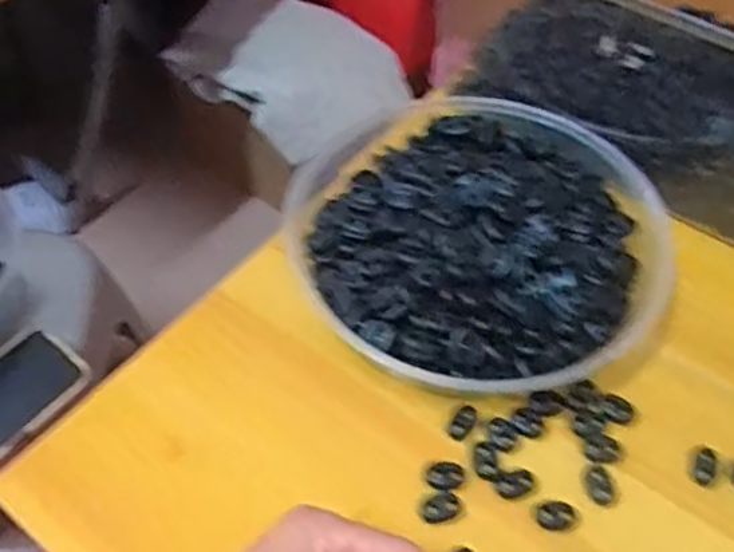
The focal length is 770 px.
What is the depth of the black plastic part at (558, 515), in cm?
39.5
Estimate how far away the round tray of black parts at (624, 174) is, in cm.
48.7
